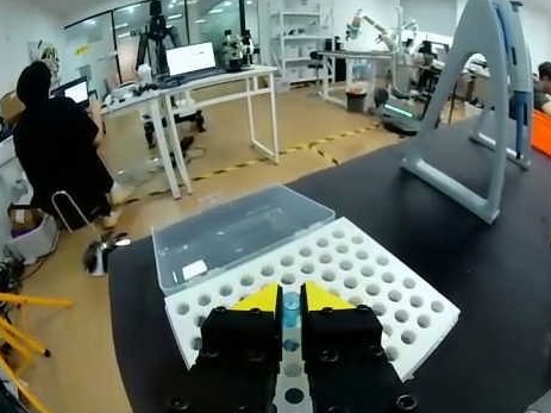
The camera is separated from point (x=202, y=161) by 211.2 cm.
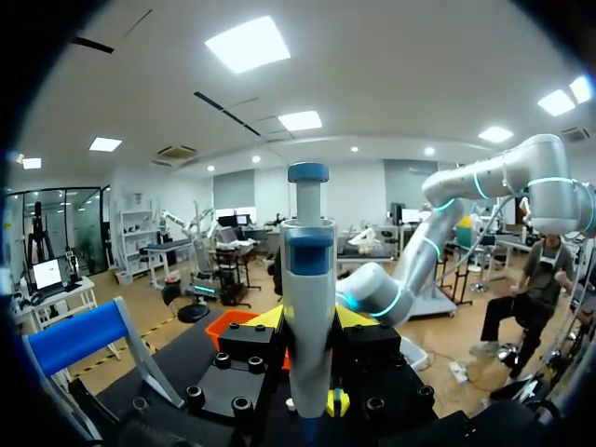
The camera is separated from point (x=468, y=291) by 213.6 cm.
